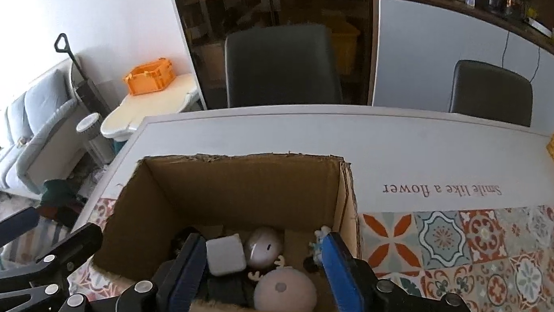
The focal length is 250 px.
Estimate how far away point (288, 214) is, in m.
0.31
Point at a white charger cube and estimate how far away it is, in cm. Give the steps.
Location: (225, 254)
Edges: (221, 237), (229, 274)
Size in pixels = √((229 - 221)² + (274 - 237)²) = 38 px
True size ≈ 4.5 cm
Distance from the camera = focal length · true size / size in pixels = 250 · 4.5 / 38 = 29.6 cm
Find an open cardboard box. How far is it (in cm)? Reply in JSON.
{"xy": [240, 188], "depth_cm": 28.4}
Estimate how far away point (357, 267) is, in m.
0.09
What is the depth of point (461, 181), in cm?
36.0
